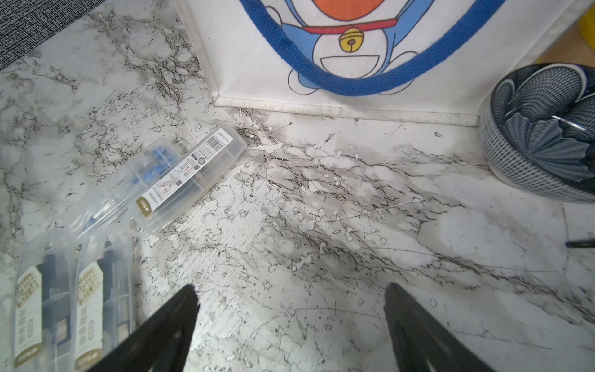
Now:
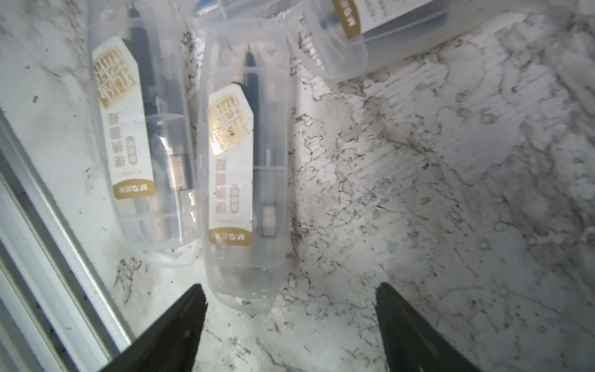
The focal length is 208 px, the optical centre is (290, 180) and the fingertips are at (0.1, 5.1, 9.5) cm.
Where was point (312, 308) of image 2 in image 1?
out of view
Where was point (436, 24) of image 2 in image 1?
[191, 190]
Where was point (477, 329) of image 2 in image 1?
[286, 351]
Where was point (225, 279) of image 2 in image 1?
out of view
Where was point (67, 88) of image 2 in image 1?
[4, 307]
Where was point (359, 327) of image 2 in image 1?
out of view
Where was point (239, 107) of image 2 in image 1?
[95, 272]
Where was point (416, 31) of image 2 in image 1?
[181, 197]
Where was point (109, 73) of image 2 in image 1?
[24, 287]
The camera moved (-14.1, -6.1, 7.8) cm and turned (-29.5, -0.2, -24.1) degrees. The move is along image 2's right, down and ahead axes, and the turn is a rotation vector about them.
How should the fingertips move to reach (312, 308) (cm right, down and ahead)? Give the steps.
Same point in image 1: out of view, so can't triangulate
Depth by eye ≈ 12.2 cm
Right of the camera ≈ 1.3 cm
Down from the camera ≈ 7.0 cm
Offset = (right, down, depth) − fingertips = (1.3, 7.0, 12.2) − (0.1, 5.1, 9.5) = (1.2, 1.9, 2.7) cm
Is that point where the fingertips would close? no
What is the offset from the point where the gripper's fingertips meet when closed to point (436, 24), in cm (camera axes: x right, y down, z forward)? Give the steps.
Same point in image 1: (191, 190)
Lens distortion: small
Without the rotation = (191, 190) rotated by (29.5, 0.2, 24.1) degrees = (205, 26)
Shift in x = 205 − 436 = -231 px
Pixels from centre = 205 − 290 = -85 px
Depth = (focal length × move right − pixels from centre × move ahead) ÷ shift = (208 × (-14.1) − (-85) × 7.8) ÷ (-231) = (-2932.8 − (-663)) ÷ (-231) = -2269.8 ÷ (-231) = 9.8 cm
Right of the camera ≈ 6.9 cm
Down from the camera ≈ -6.9 cm
Offset = (right, down, depth) − fingertips = (6.9, -6.9, 9.8) − (0.1, 5.1, 9.5) = (6.8, -12.0, 0.3) cm
Is that point where the fingertips would close? no
